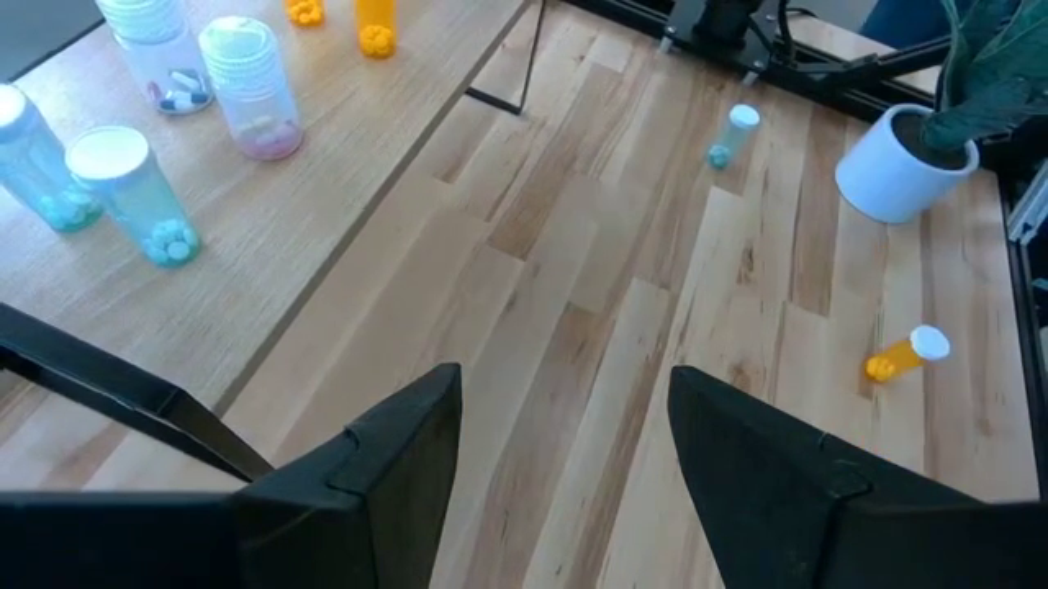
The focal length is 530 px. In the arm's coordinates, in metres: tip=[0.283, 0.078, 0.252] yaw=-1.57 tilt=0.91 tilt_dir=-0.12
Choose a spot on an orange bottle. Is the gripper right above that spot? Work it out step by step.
Orange bottle: at (922, 349)
Spot straight below the gripper: (479, 548)
Offset right in the image ≈ 0.324 m
Offset up in the image ≈ 0.136 m
Image right, in the arm's axes = (cos(yaw), sin(yaw)) = (cos(-1.57), sin(-1.57)) = (0.001, -1.000)
Image up, in the arm's axes = (-sin(yaw), cos(yaw)) = (1.000, 0.001)
Move = offset right × image right + offset up × image up = 0.324 × (0.001, -1.000) + 0.136 × (1.000, 0.001) = (0.136, -0.324) m
New position = tip + move = (0.283, 0.078) + (0.136, -0.324) = (0.419, -0.246) m
Distance to move = √(0.136² + (-0.324)²) = 0.351 m
Lined up (within 0.02 m)? 0.351 ≥ 0.02, so no
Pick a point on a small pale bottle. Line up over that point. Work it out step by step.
Small pale bottle: at (238, 40)
Spot straight below the gripper: (479, 548)
Offset right in the image ≈ -0.133 m
Offset up in the image ≈ 0.180 m
Image right, in the arm's axes = (cos(yaw), sin(yaw)) = (cos(-1.57), sin(-1.57)) = (0.001, -1.000)
Image up, in the arm's axes = (-sin(yaw), cos(yaw)) = (1.000, 0.001)
Move = offset right × image right + offset up × image up = -0.133 × (0.001, -1.000) + 0.180 × (1.000, 0.001) = (0.180, 0.133) m
New position = tip + move = (0.283, 0.078) + (0.180, 0.133) = (0.463, 0.211) m
Distance to move = √(0.180² + 0.133²) = 0.224 m
Lined up before the move (within 0.02 m)? 0.224 ≥ 0.02, so no
